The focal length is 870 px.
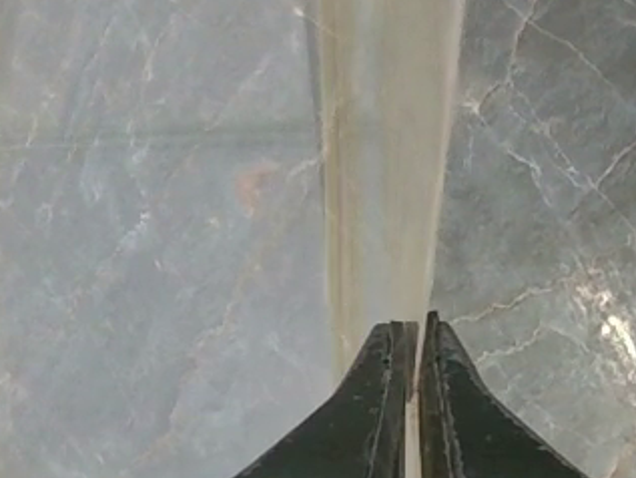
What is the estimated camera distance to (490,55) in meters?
0.206

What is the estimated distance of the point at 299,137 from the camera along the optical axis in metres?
0.249

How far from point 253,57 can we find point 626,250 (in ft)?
0.400

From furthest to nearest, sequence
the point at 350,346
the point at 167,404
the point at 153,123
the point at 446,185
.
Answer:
1. the point at 167,404
2. the point at 153,123
3. the point at 350,346
4. the point at 446,185

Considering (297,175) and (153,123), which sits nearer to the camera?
(297,175)

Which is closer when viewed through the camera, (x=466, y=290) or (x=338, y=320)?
(x=466, y=290)

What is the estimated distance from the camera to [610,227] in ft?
0.635

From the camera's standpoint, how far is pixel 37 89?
1.069 feet

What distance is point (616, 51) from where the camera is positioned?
185 millimetres

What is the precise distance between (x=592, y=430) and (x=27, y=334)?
0.239 metres

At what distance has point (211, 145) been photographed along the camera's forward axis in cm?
27.2

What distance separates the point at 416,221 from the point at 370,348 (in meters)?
0.101

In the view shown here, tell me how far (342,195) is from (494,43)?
0.063 meters

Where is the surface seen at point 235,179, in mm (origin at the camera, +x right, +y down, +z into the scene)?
(-24, -18, 268)

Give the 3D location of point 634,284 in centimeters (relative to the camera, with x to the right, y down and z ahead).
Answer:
(7.3, 1.0, 19.2)

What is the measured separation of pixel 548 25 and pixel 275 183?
9.7 centimetres

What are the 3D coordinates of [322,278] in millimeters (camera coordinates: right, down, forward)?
(2, 11, 253)

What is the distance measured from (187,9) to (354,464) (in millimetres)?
210

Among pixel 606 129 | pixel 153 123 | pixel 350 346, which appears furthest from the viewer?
pixel 153 123

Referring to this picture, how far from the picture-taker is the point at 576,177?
0.197 meters

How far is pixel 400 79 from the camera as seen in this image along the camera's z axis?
223mm

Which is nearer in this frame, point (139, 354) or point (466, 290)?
point (466, 290)

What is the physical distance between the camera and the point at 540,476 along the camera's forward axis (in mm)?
79
